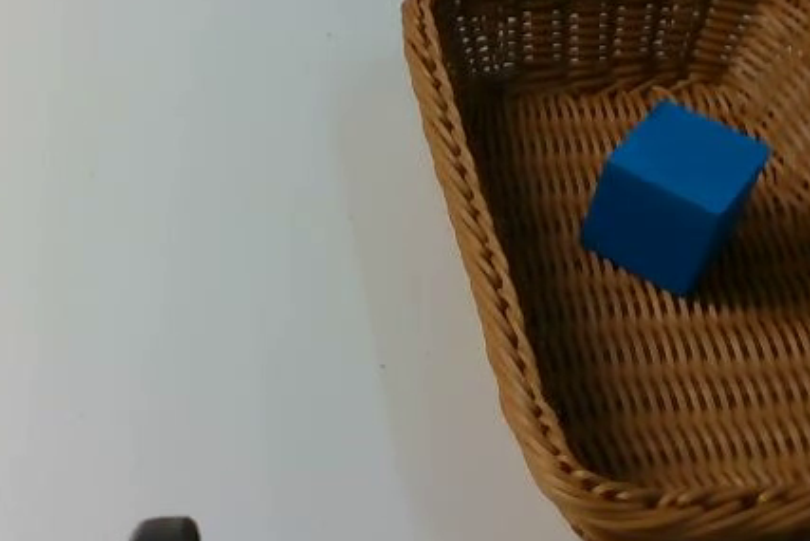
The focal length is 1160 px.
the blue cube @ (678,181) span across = 5.4 cm
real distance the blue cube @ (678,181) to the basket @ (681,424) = 9.6 cm
